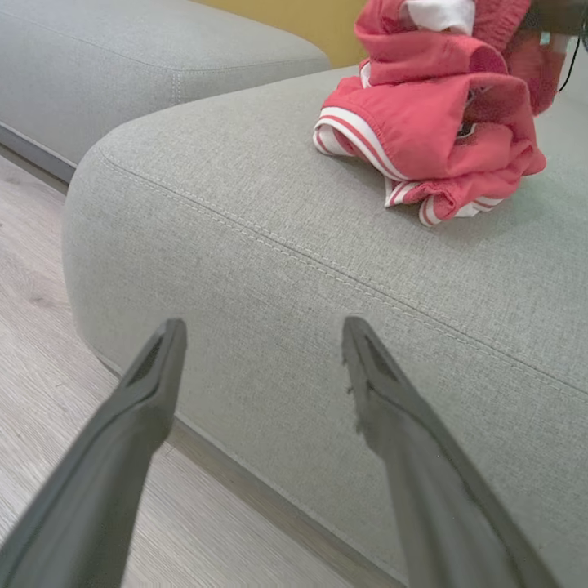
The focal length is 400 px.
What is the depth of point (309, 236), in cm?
28.0
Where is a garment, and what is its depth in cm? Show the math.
Position in the image: (428, 115)
Opposite edges: (321, 112), (532, 112)
Apparent span = 532 - 321 = 211 px
Real span: about 14.7 cm
Distance = focal length * real span / apparent span = 400 * 14.7 / 211 = 27.9 cm
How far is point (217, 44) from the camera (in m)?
0.716
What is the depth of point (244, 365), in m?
0.309
